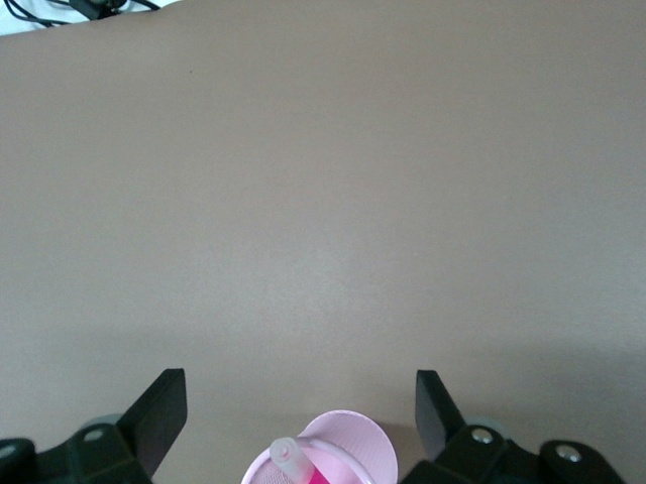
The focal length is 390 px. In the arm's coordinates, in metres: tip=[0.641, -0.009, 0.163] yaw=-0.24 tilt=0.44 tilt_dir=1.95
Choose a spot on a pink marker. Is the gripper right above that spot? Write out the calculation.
Pink marker: pixel (288, 456)
Going straight down, the gripper lands at: (368, 374)
Gap right in the picture: about -0.025 m
Gap up in the picture: about -0.036 m
Picture right, in the arm's axes = (cos(yaw), sin(yaw)) = (cos(-0.24), sin(-0.24)) = (0.971, -0.238)
Picture up, in the arm's axes = (-sin(yaw), cos(yaw)) = (0.238, 0.971)
Move = gap right * picture right + gap up * picture up = -0.025 * (0.971, -0.238) + (-0.036) * (0.238, 0.971) = (-0.033, -0.029) m
Target = tip + move = (0.641, -0.009) + (-0.033, -0.029) = (0.608, -0.038) m
Length of the move = sqrt((-0.033)^2 + (-0.029)^2) = 0.044 m
Lined up (within 0.02 m)? 0.044 >= 0.02, so no
